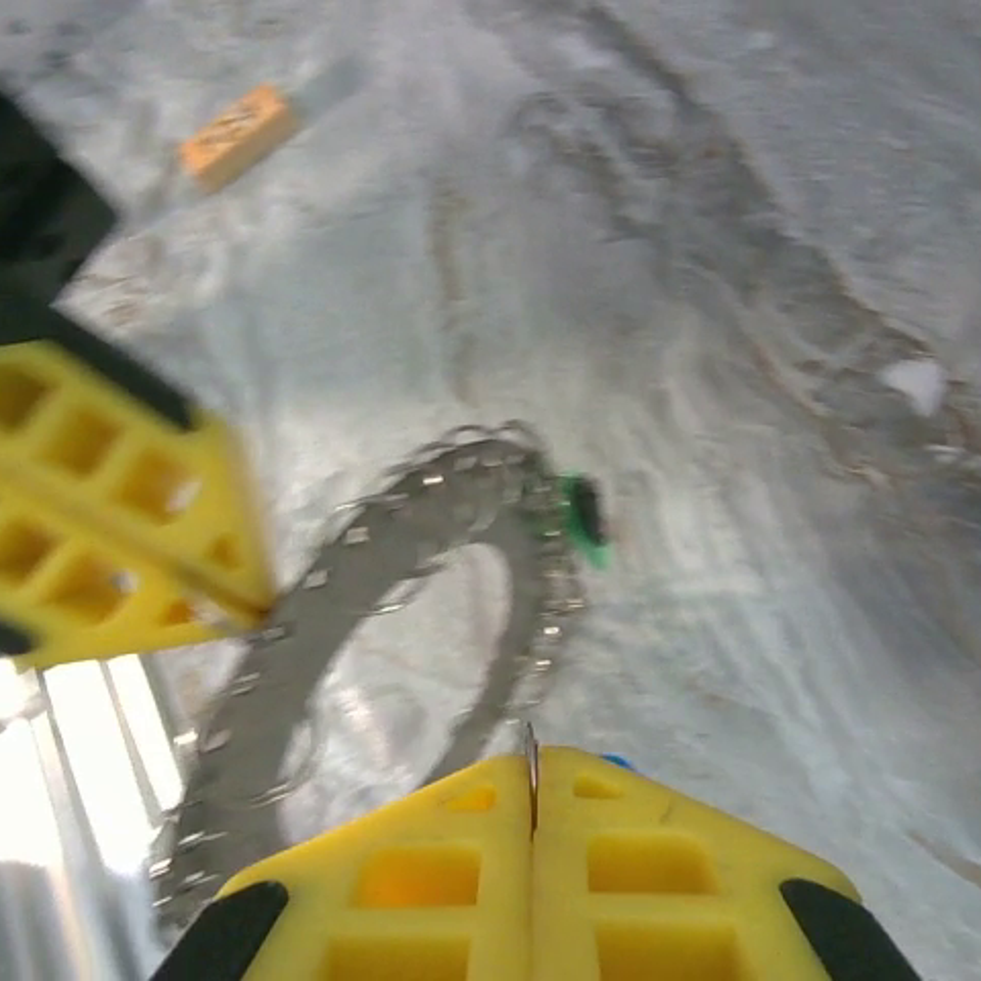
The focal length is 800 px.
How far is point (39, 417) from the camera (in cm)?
12.2
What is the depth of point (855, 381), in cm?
27.5
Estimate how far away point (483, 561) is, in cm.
29.5
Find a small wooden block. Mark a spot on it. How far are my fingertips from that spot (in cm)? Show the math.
Where the fingertips would meet: pixel (532, 793), depth ≈ 9.3 cm
Small wooden block: pixel (260, 121), depth ≈ 41.1 cm
Forward = object depth - fingertip depth = 41.1 - 9.3 = 31.8 cm
Right of the fingertips ≈ -13.8 cm
Down from the fingertips ≈ -22.7 cm
Distance = √(forward² + right² + down²) = √(31.8² + (-13.8)² + (-22.7)²) = 41.4 cm
